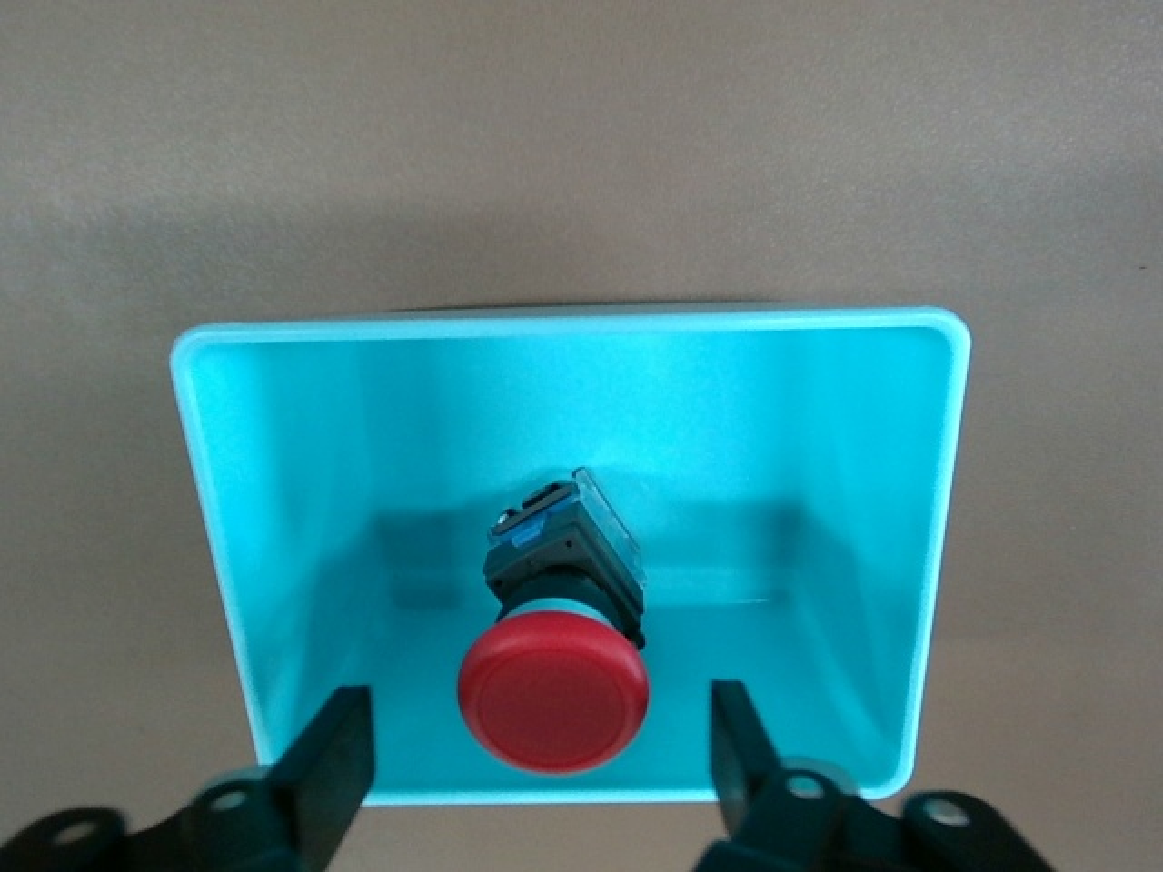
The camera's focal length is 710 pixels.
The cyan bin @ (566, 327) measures 14 cm across.
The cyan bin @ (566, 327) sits 12 cm from the camera.
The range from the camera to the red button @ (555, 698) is 14 cm.
